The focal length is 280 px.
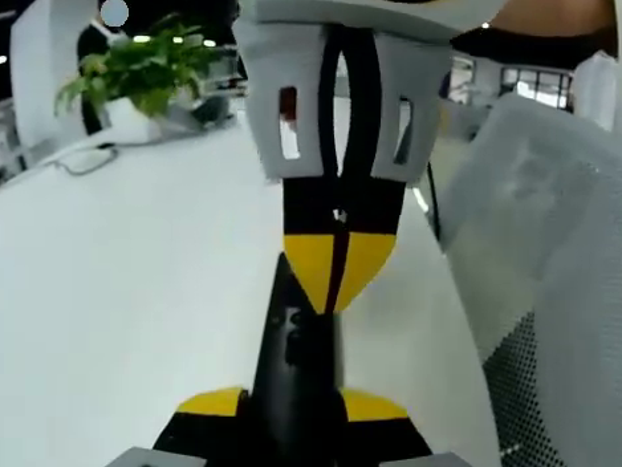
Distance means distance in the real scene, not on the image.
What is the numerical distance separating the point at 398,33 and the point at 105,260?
0.897 ft

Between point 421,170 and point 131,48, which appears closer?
point 421,170

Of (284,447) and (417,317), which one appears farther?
(417,317)

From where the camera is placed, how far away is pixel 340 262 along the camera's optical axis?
0.429 feet

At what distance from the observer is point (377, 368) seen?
0.453 ft

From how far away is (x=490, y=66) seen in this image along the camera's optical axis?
3.497m

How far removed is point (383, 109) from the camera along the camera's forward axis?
10.0 centimetres

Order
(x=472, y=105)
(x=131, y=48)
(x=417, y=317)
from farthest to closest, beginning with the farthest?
1. (x=472, y=105)
2. (x=131, y=48)
3. (x=417, y=317)

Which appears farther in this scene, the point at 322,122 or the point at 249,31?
the point at 322,122

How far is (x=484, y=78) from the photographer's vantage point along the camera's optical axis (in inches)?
145.16

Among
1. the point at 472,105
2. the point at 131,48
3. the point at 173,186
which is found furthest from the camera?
the point at 472,105

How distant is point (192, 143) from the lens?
0.537m

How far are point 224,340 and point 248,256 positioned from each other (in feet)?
0.265

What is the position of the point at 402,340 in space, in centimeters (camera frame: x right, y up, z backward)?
(5.6, -6.3, -15.3)

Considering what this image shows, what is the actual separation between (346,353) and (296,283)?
5.6 cm

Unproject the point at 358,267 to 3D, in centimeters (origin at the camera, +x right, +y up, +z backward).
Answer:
(2.2, -1.5, -12.7)

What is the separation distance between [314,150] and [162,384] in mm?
141

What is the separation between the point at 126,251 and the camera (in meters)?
0.220

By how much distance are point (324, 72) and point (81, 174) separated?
1.960 ft

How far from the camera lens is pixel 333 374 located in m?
0.127

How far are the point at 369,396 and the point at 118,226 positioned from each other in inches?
11.73

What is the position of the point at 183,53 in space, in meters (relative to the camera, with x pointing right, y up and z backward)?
(-0.279, 0.414, -0.493)

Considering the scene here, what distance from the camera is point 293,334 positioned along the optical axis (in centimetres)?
14.5
